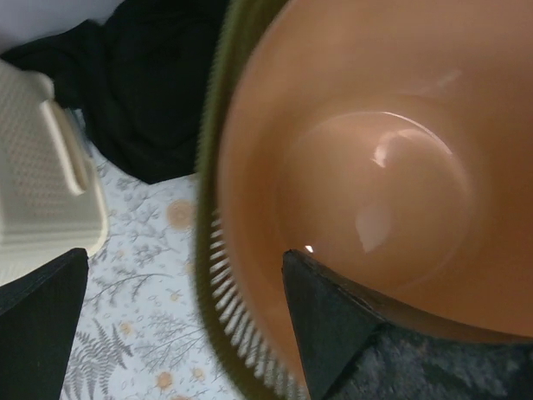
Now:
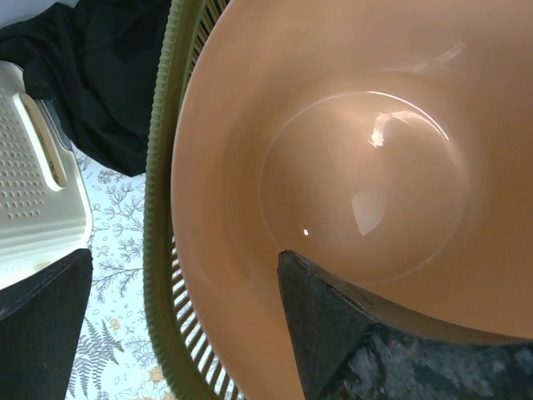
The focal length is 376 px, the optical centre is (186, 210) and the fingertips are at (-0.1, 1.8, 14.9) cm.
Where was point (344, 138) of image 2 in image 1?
[351, 155]
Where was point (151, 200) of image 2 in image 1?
[197, 196]
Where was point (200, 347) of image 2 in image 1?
[241, 334]
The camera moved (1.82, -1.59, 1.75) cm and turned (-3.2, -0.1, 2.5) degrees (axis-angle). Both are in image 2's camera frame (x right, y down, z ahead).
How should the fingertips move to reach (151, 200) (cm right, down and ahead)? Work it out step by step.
Match in image 1: (197, 196)
Lens distortion: small
Corrected for the turn = (197, 196) rotated by (3.2, 0.1, -2.5) degrees = (197, 174)
Disparity in x = 197 − 151 = 46 px
Pixels from centre = 197 − 186 = 11 px
Depth = (focal length × move right − pixels from centre × move ahead) ÷ disparity = (376 × 1.82 − 11 × 1.75) ÷ 46 = (684.32 − 19.25) ÷ 46 = 665.07 ÷ 46 = 14.5 cm
Right of the camera = (x − centre x) × depth ÷ focal length = (151 − 186) × 14.5 ÷ 376 = -1.3 cm
Down from the camera = (y − centre y) × depth ÷ focal length = (200 − 210) × 14.5 ÷ 376 = -0.4 cm
From the fingertips = (right, down, depth) − fingertips = (-1.3, -0.4, 14.5) − (-0.1, 1.8, 14.9) = (-1.2, -2.2, -0.4) cm
Is that point where the fingertips would close? maybe
